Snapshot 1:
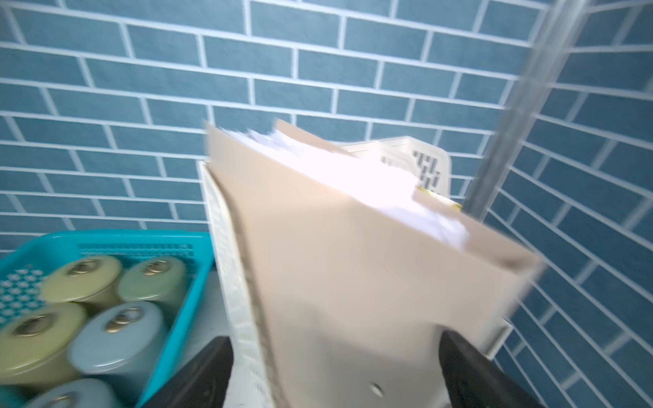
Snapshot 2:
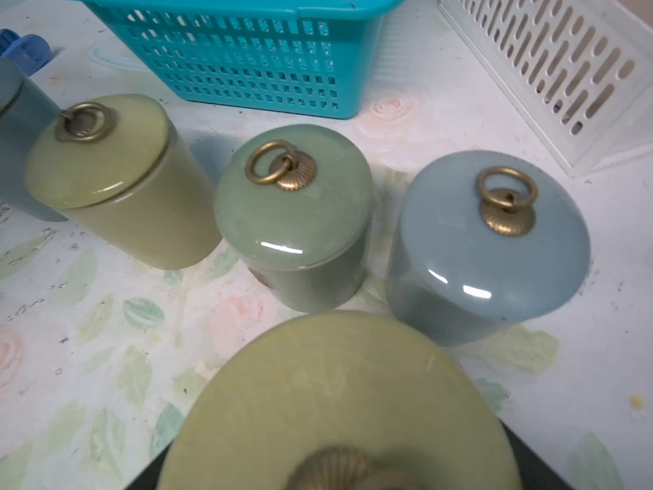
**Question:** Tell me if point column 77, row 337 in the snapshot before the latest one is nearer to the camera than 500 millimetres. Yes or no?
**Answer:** Yes.

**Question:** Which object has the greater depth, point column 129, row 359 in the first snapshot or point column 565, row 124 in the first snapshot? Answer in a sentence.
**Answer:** Of point column 129, row 359 in the first snapshot and point column 565, row 124 in the first snapshot, the more distant from the viewpoint is point column 565, row 124 in the first snapshot.

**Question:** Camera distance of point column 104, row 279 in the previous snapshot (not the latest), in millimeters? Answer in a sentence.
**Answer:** Point column 104, row 279 in the previous snapshot (not the latest) is at a depth of 327 millimetres.

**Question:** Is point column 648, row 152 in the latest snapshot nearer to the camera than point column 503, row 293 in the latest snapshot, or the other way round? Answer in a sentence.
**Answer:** In the comparison between point column 503, row 293 in the latest snapshot and point column 648, row 152 in the latest snapshot, the closer to the camera is point column 503, row 293 in the latest snapshot.

